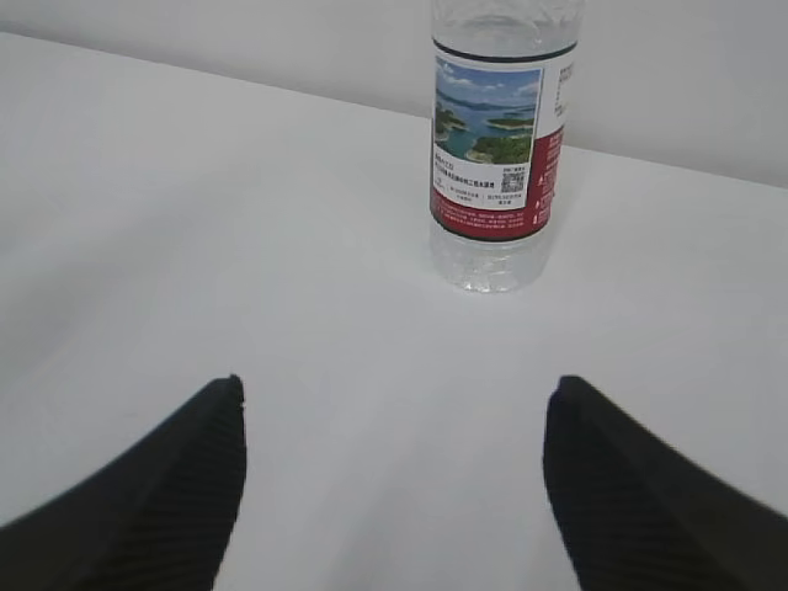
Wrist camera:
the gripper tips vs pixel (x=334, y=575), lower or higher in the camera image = higher
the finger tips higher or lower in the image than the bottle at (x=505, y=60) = lower
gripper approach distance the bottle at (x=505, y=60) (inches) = 6.1
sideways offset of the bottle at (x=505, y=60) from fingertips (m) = 0.049 right
